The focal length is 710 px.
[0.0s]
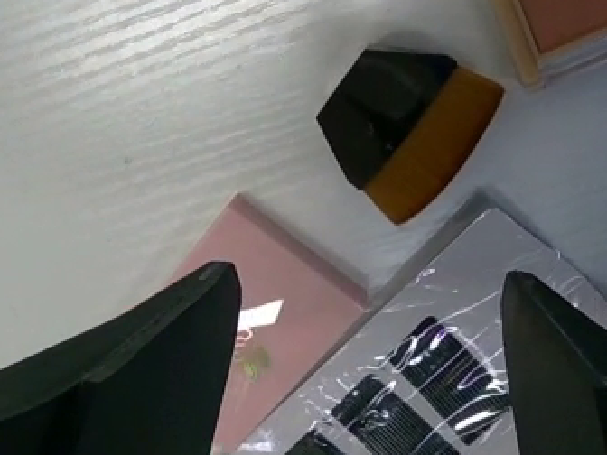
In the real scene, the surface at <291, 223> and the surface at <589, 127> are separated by 3.6 inches, point to point.
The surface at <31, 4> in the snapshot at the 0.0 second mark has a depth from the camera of 8.0 inches.
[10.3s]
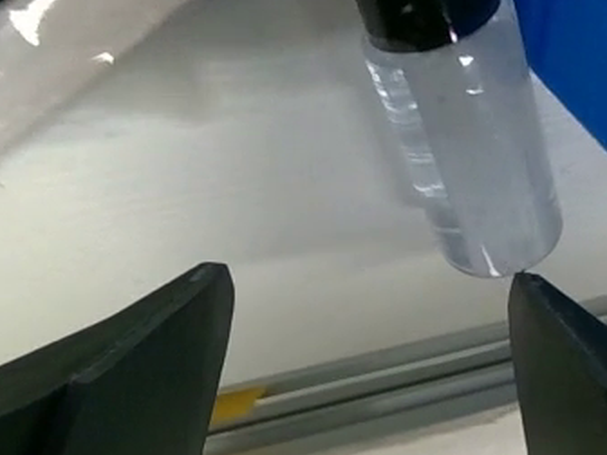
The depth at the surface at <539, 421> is 4.6 inches.
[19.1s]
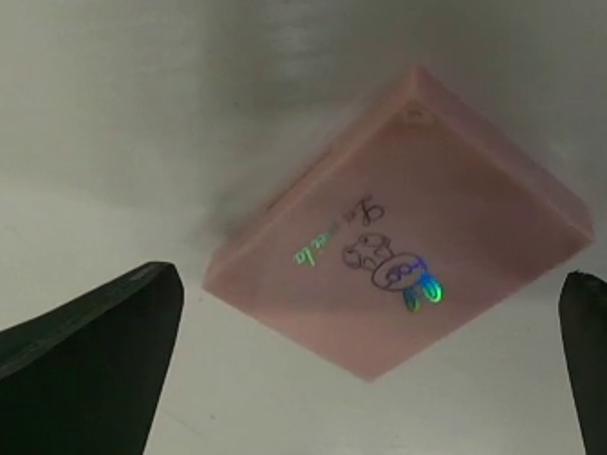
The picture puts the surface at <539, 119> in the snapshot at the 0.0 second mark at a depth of 7.6 inches.
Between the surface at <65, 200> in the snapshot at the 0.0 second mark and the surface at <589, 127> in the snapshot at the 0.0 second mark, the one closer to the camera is the surface at <589, 127> in the snapshot at the 0.0 second mark.
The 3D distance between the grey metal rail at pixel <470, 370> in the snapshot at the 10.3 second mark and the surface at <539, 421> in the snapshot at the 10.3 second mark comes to 5.8 inches.
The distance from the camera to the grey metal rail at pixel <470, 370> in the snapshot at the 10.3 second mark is 10.3 inches.
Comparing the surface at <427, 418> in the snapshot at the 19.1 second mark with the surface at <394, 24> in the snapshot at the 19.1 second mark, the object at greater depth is the surface at <427, 418> in the snapshot at the 19.1 second mark.
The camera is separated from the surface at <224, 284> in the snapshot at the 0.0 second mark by 5.8 inches.
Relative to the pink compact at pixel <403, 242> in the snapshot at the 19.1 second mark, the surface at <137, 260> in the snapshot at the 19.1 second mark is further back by 1.2 inches.
